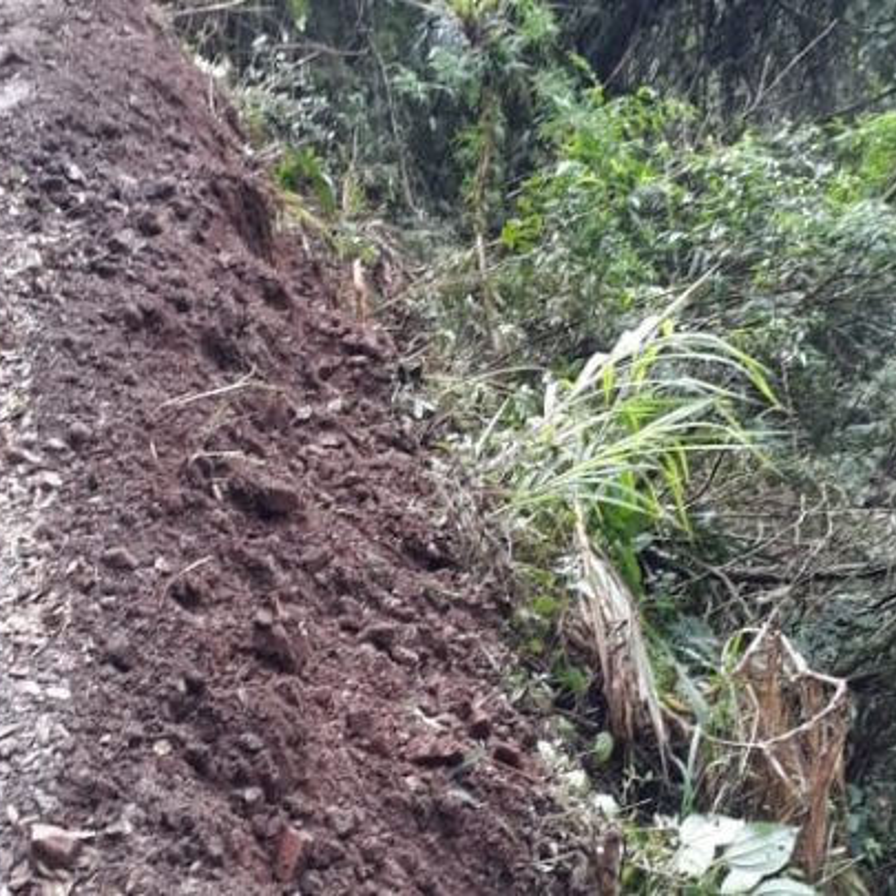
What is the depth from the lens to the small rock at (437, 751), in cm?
307.4
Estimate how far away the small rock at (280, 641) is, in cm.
300.8
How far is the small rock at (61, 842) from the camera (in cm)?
235.4
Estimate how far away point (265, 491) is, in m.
3.393
